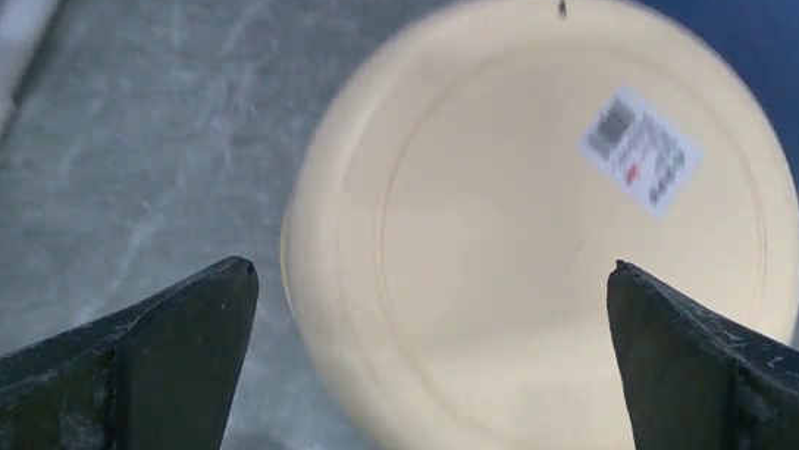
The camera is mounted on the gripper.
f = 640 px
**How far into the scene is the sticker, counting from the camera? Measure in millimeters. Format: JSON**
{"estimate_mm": 237}

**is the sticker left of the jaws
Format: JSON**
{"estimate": false}

